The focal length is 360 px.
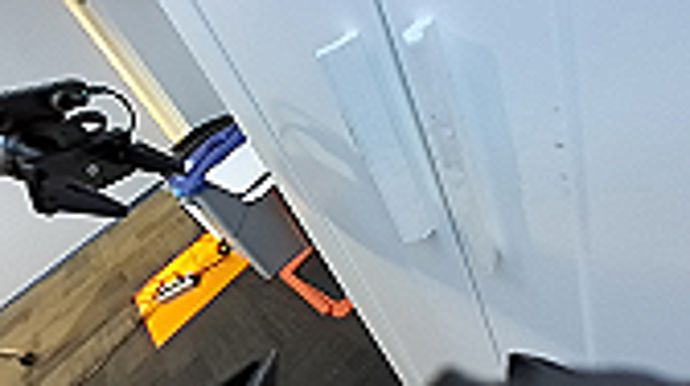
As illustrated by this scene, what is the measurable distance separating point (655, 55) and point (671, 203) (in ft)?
0.246

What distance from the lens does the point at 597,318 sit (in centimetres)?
26.4

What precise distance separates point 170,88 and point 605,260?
1.966 m

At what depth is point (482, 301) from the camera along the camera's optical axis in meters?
0.383

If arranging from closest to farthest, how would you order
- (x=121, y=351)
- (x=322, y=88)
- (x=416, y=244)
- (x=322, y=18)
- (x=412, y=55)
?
(x=412, y=55), (x=322, y=18), (x=322, y=88), (x=416, y=244), (x=121, y=351)

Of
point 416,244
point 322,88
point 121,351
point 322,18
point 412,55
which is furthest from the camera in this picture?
point 121,351

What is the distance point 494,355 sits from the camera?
45.0 cm

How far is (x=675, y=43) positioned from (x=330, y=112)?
26.0 cm

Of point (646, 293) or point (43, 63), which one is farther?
point (43, 63)

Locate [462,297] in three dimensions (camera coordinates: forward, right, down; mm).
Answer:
(415, 147, 120)

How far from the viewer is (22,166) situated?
32.4cm

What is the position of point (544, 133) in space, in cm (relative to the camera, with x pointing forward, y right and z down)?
(21.0, 12.3, -3.6)

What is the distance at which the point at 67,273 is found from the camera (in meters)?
2.729

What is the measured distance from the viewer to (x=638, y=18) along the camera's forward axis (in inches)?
5.72

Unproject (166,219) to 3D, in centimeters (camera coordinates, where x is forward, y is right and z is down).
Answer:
(275.8, -130.9, 19.1)

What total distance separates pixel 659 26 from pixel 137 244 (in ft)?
9.784

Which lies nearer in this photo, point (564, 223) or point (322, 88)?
point (564, 223)

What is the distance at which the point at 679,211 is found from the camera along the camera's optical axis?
0.571ft

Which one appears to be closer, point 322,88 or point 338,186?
point 322,88

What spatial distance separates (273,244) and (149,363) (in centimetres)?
78.8

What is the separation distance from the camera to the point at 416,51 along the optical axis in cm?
20.7

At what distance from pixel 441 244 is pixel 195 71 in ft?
5.879

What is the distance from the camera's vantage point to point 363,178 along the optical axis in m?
0.399
